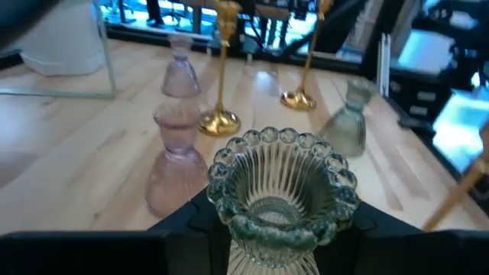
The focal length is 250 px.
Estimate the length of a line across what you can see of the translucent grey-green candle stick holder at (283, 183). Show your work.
Real span ≈ 4.4 cm
Opposite edges: (209, 200), (360, 200)
Span in the image = 360 − 209 = 151 px
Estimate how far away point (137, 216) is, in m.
0.231
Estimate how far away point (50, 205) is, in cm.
22.8
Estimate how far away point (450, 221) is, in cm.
27.4
